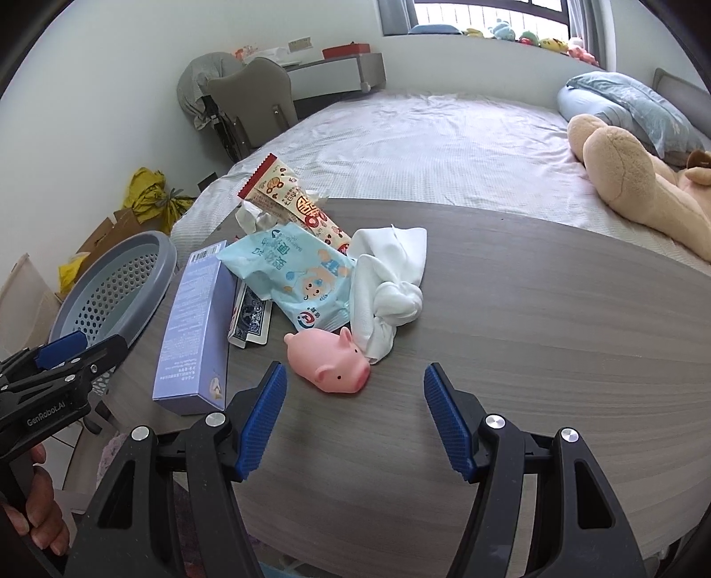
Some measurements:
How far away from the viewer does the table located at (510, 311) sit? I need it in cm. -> Around 16.6 cm.
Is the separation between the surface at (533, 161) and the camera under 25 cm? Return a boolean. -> False
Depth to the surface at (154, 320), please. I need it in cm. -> Around 22.3 cm.
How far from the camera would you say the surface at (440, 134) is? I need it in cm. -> Around 65.1 cm.
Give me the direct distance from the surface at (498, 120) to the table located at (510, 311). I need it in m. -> Around 0.975 m.
